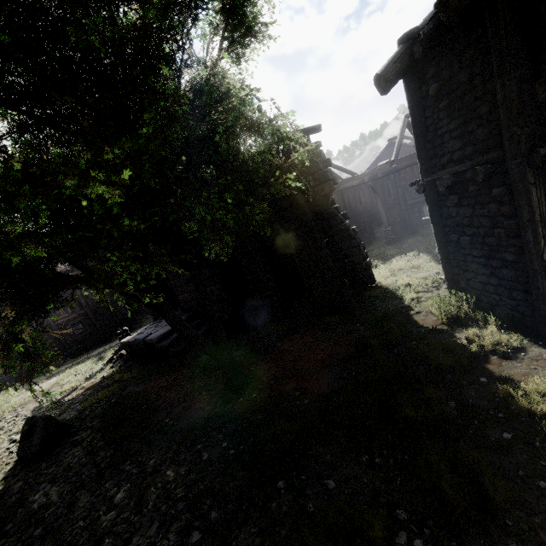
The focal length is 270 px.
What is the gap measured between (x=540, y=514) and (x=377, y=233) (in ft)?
80.4

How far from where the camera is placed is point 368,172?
70.5ft

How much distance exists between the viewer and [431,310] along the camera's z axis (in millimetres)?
8375

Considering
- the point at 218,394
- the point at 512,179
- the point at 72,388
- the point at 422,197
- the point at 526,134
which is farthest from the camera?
the point at 422,197

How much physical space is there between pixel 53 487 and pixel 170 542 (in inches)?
151

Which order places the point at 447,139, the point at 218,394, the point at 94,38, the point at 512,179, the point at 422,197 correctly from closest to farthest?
the point at 94,38 → the point at 512,179 → the point at 447,139 → the point at 218,394 → the point at 422,197

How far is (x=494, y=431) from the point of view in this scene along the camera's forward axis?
13.4 ft

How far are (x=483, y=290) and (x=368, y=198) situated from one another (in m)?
16.9

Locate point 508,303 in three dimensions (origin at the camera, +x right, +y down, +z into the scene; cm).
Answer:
(525, 68, 610)

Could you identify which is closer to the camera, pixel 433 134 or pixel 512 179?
pixel 512 179

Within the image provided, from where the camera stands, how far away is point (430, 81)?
630 cm

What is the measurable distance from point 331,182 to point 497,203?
467 centimetres

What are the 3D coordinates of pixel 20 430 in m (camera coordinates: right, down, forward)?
(-8.56, 5.33, 9.24)

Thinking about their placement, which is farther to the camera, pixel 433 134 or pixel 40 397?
pixel 40 397

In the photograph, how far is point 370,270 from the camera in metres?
12.9

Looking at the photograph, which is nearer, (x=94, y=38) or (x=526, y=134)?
(x=94, y=38)

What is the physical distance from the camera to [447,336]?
6.77 meters

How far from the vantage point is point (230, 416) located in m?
6.41

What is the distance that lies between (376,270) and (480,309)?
8614 millimetres

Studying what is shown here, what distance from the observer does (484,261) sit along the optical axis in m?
6.45

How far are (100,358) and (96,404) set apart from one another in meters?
7.18

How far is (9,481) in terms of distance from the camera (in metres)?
6.60

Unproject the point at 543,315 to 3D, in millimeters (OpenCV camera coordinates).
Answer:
(5232, 816, 5273)
